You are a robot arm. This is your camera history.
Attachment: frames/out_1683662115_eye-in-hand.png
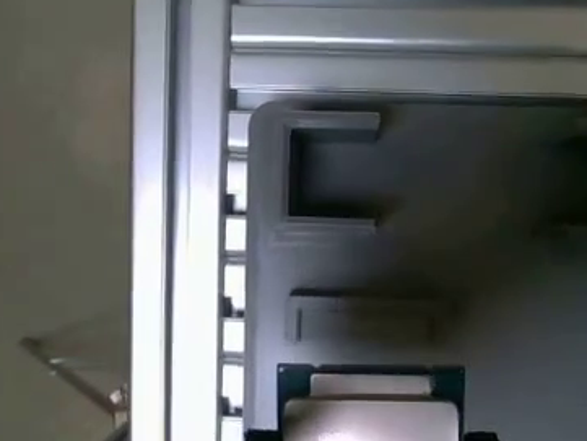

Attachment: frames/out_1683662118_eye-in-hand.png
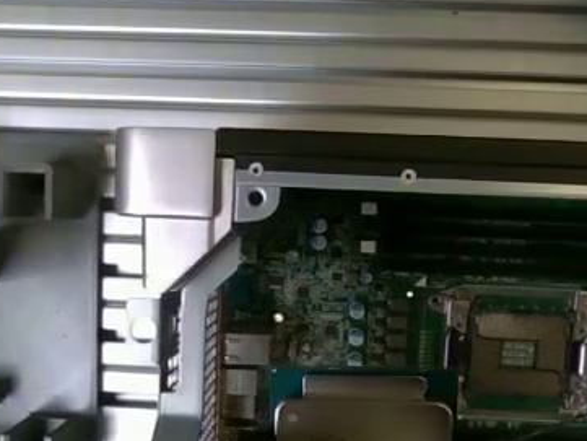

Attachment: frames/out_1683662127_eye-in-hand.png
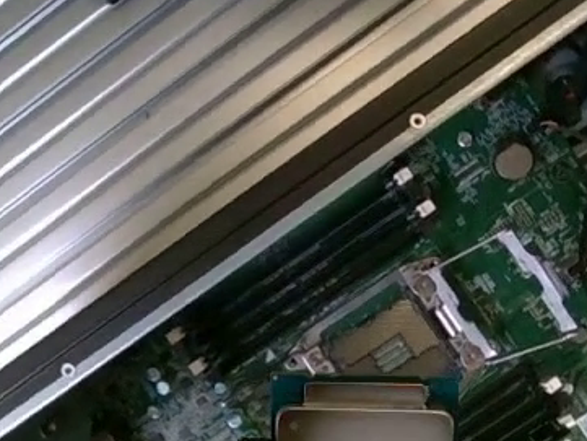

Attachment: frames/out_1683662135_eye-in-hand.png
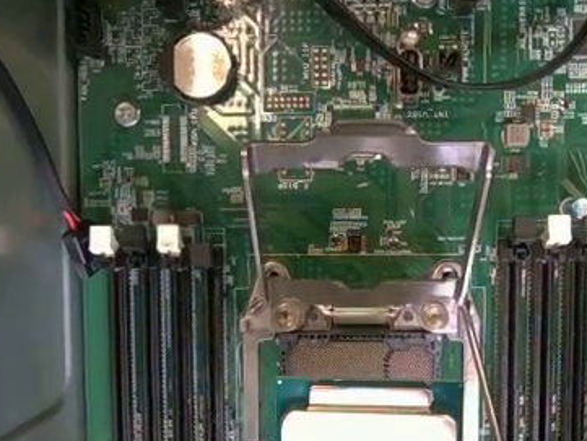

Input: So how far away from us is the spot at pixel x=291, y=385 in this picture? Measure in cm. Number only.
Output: 14.7
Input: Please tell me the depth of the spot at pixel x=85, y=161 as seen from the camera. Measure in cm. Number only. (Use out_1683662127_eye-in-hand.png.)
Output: 38.7
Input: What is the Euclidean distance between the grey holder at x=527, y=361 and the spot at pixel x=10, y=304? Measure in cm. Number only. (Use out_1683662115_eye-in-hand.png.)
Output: 106.8
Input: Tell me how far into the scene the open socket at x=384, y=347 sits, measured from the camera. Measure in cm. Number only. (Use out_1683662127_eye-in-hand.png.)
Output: 34.5
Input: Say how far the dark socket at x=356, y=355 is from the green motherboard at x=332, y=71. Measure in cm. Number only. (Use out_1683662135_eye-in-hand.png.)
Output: 9.0
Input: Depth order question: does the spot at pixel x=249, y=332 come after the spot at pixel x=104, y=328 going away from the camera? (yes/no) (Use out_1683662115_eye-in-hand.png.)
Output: no
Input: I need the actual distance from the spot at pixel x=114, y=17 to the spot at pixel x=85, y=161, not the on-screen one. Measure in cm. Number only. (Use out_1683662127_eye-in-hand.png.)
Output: 8.6
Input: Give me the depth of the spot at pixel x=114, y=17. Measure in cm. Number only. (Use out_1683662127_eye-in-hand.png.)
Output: 38.7
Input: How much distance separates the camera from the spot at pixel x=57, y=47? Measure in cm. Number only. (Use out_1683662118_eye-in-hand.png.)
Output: 38.8
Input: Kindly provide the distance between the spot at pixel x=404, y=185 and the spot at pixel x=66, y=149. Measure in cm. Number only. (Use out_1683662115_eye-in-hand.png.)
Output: 99.1
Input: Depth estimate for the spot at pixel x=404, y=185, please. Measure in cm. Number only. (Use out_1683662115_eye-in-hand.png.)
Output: 23.3
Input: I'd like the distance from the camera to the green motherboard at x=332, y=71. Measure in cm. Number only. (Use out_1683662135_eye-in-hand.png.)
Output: 20.6
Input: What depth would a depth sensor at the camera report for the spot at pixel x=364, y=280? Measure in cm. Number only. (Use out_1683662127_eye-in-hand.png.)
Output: 34.7
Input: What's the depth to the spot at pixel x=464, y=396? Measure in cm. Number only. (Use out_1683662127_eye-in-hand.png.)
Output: 34.2
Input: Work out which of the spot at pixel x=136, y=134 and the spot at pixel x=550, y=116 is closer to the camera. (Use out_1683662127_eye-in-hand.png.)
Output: spot at pixel x=550, y=116
